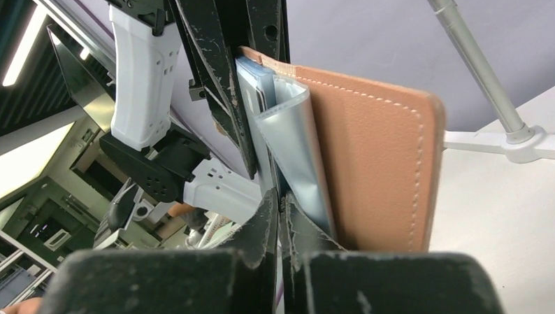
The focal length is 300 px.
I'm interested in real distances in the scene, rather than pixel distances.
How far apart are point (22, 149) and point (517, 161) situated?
4932 millimetres

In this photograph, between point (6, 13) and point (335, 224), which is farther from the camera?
point (6, 13)

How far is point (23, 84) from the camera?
10.353 feet

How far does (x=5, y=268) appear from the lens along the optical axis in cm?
283.4

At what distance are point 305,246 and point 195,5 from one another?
0.147 meters

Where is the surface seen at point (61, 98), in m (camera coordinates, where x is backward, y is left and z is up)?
(-3.880, 2.754, 0.748)

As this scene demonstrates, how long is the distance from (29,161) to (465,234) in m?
5.185

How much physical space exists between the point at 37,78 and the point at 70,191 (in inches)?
84.40

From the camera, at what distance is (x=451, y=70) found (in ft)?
1.868

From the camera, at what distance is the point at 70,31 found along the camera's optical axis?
2.198ft

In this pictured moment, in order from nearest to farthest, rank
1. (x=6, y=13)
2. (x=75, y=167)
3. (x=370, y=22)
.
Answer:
(x=370, y=22), (x=6, y=13), (x=75, y=167)

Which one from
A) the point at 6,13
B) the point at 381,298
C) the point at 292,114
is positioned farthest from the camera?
the point at 6,13

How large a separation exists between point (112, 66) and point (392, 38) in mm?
606

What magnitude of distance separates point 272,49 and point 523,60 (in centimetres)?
58.2

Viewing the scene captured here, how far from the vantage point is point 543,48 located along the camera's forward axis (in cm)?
51.9

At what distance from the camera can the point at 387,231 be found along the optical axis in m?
0.090

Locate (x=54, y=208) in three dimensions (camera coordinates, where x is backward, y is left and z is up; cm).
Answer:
(-463.0, 339.9, -78.0)

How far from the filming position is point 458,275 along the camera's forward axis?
3.2 centimetres

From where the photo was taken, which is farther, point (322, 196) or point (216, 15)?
point (216, 15)

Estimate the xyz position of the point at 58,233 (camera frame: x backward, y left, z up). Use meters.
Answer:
(-4.590, 3.321, -1.156)

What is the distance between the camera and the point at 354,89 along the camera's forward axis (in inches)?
3.20

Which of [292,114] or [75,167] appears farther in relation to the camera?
[75,167]

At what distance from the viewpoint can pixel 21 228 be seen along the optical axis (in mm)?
4378
